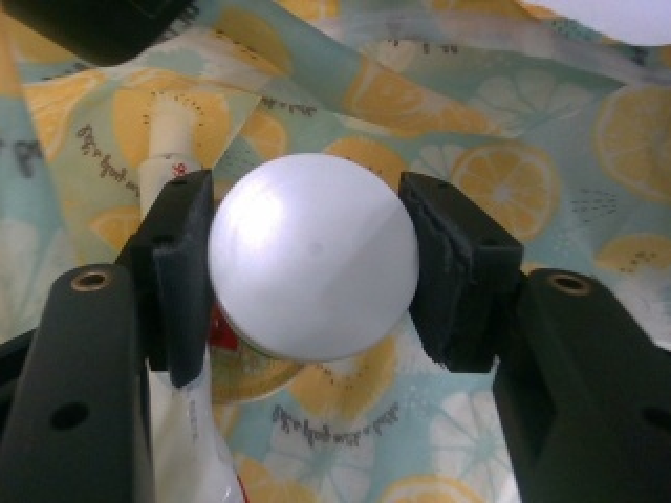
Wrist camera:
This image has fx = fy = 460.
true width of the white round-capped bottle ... 0.04 m.
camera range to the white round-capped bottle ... 0.08 m.
